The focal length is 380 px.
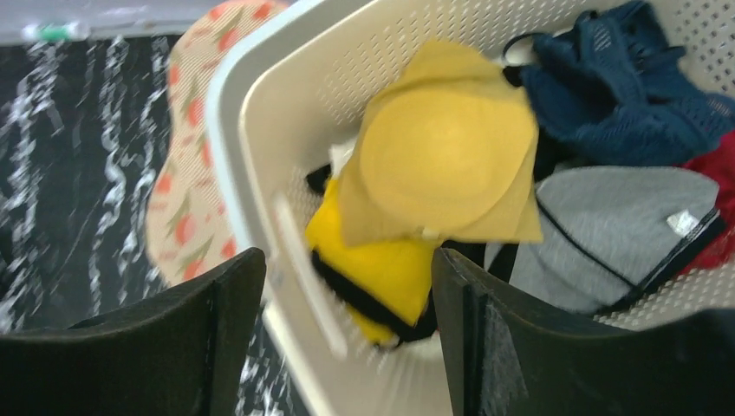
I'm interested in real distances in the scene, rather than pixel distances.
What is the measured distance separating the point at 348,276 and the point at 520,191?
5.32 inches

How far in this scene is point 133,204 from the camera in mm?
434

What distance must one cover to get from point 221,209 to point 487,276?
31.6 cm

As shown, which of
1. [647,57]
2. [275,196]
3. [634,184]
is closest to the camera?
[275,196]

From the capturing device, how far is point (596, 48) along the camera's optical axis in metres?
0.30

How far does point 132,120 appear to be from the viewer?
1.462ft

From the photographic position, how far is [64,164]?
0.46m

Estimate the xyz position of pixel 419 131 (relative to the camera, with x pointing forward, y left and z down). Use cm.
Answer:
(29.4, -4.1, -6.3)

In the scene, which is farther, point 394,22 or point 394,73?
point 394,73

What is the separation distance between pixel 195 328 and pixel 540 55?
1.083 ft

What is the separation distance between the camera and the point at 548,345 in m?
0.06

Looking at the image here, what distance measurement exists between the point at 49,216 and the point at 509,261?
20.56 inches

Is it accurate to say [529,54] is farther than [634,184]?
Yes

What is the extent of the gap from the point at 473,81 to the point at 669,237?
195 mm

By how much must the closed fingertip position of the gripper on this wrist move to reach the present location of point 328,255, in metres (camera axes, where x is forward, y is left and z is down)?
(0.123, 0.021, 0.014)

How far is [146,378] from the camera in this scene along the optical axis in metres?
0.07

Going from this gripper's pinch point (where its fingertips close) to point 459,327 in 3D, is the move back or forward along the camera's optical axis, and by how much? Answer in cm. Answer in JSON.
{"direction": "back", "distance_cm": 4.3}

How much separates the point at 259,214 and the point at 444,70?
187 millimetres

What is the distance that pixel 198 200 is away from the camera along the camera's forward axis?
37.6 cm

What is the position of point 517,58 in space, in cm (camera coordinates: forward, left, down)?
(33.7, -13.5, -13.8)

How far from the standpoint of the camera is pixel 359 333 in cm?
27.5

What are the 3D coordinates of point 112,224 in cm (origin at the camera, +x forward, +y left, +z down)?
(43.6, 29.9, 1.4)

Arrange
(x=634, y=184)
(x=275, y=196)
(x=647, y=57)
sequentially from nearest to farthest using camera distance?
(x=275, y=196) → (x=634, y=184) → (x=647, y=57)

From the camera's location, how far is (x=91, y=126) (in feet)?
1.49

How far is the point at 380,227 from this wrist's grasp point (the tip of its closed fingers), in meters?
0.12

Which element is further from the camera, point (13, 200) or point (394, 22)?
point (13, 200)

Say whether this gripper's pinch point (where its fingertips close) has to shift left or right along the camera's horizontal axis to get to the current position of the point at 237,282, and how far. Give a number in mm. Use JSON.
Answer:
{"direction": "left", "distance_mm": 31}
